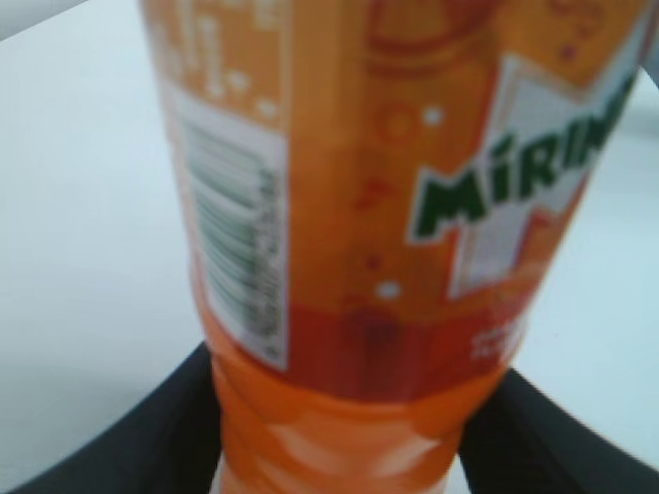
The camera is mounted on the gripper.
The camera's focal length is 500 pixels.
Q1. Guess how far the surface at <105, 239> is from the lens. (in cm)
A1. Approximately 20.7cm.

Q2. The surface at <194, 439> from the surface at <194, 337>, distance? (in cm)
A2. Approximately 8.2cm.

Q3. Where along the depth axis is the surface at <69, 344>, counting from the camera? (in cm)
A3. Approximately 16.9cm.

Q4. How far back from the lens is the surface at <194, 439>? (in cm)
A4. Approximately 9.3cm.

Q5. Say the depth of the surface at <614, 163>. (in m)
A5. Approximately 0.254m.

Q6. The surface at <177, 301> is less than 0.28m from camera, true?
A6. Yes.

